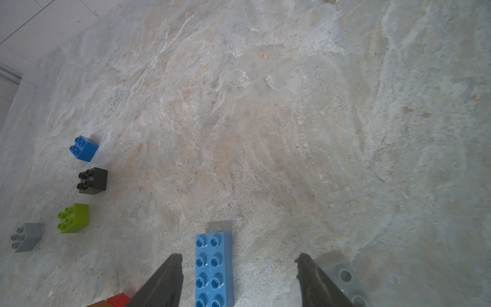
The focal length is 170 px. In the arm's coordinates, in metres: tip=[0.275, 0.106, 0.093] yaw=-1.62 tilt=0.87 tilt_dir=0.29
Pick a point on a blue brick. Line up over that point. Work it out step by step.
Blue brick: at (213, 284)
Spot straight below the gripper: (270, 246)
Offset right in the picture ≈ -0.051 m
Offset up in the picture ≈ -0.031 m
Picture right, in the arm's axes = (cos(yaw), sin(yaw)) = (cos(-1.62), sin(-1.62)) = (-0.049, -0.999)
Picture up, in the arm's axes = (-sin(yaw), cos(yaw)) = (0.999, -0.049)
Move = offset right * picture right + offset up * picture up = -0.051 * (-0.049, -0.999) + (-0.031) * (0.999, -0.049) = (-0.028, 0.052) m
New position = tip + move = (0.275, 0.106) + (-0.028, 0.052) = (0.247, 0.158) m
Distance to move = sqrt((-0.028)^2 + 0.052^2) = 0.059 m
Lined up to begin with (within 0.02 m)? 0.059 >= 0.02, so no
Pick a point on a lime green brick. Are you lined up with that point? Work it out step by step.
Lime green brick: at (74, 218)
Spot straight below the gripper: (270, 246)
Offset right in the picture ≈ -0.291 m
Offset up in the picture ≈ 0.026 m
Picture right, in the arm's axes = (cos(yaw), sin(yaw)) = (cos(-1.62), sin(-1.62)) = (-0.049, -0.999)
Picture up, in the arm's axes = (-sin(yaw), cos(yaw)) = (0.999, -0.049)
Move = offset right * picture right + offset up * picture up = -0.291 * (-0.049, -0.999) + 0.026 * (0.999, -0.049) = (0.040, 0.289) m
New position = tip + move = (0.275, 0.106) + (0.040, 0.289) = (0.315, 0.395) m
Distance to move = sqrt(0.040^2 + 0.289^2) = 0.292 m
Lined up (within 0.02 m)? 0.292 >= 0.02, so no
